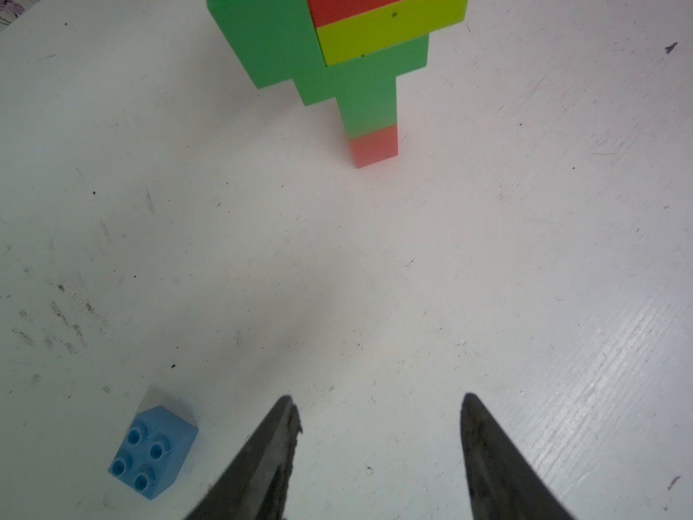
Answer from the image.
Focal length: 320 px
**Quick one: lateral offset from the jaws to the small blue lego brick near (153, 451)? No need to be exact.**
Left by 129 mm.

**How far does the hand need to go straight ahead to be even with the small blue lego brick near (153, 451)? No need to be exact.**
About 47 mm.

